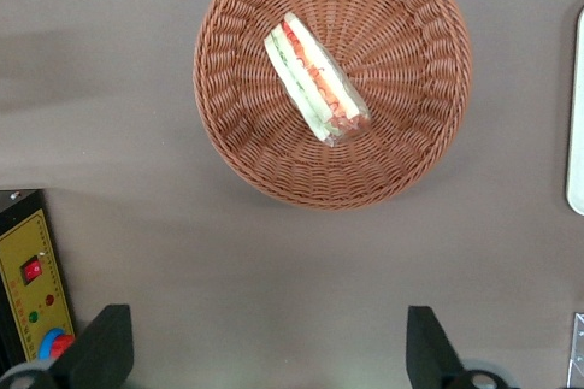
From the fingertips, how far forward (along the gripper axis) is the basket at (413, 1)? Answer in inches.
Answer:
14
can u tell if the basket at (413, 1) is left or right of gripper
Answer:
right
